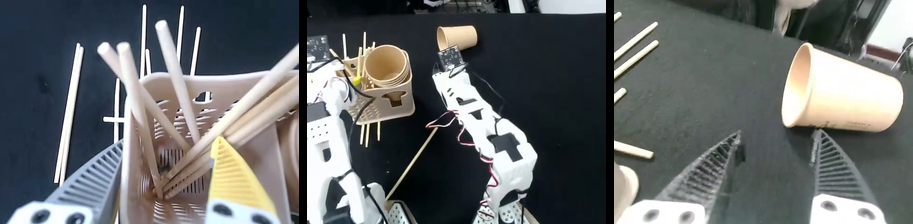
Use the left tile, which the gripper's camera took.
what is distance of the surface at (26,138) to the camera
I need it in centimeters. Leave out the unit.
25.0
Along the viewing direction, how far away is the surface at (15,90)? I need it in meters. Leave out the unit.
0.267
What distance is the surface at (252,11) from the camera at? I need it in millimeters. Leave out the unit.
267
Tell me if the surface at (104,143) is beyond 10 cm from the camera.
Yes.
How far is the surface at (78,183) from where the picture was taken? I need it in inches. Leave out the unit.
3.6
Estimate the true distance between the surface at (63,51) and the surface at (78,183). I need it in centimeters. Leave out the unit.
22.5
